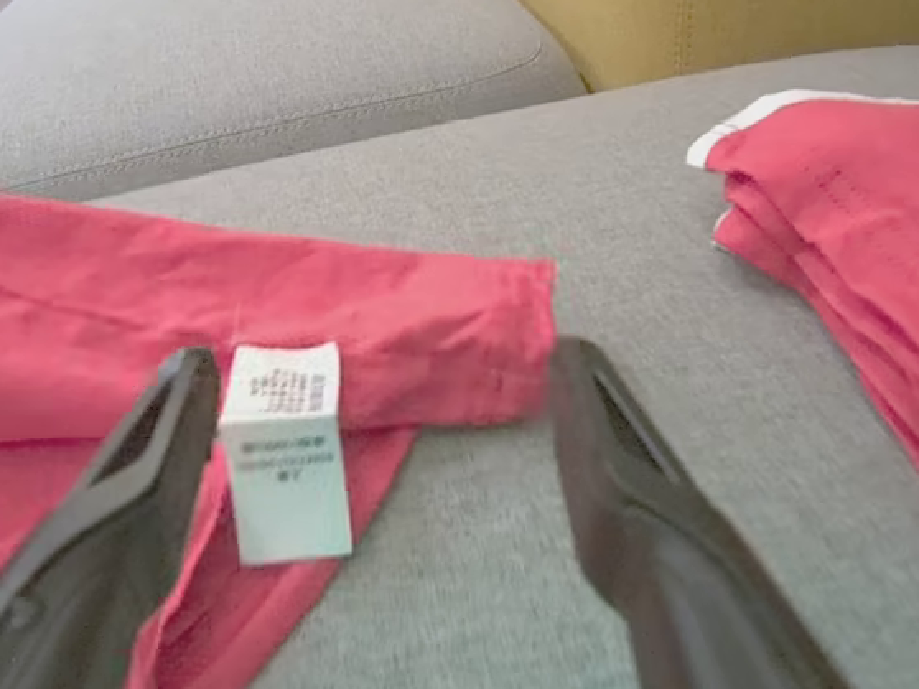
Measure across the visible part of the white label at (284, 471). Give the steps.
Real size ≈ 4.7 cm
Edges: (276, 350), (291, 562)
Size in the image = √((291 - 276)² + (562 - 350)²) = 213 px
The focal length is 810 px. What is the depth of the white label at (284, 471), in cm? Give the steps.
Distance = focal length · real size / size in the image = 810 · 4.7 / 213 = 17.9 cm
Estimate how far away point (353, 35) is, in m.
0.586
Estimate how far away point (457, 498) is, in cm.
18.9
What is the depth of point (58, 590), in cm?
7.2
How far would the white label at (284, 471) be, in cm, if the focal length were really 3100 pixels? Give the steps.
Distance = focal length · real size / size in the image = 3100 · 4.7 / 213 = 68.4 cm
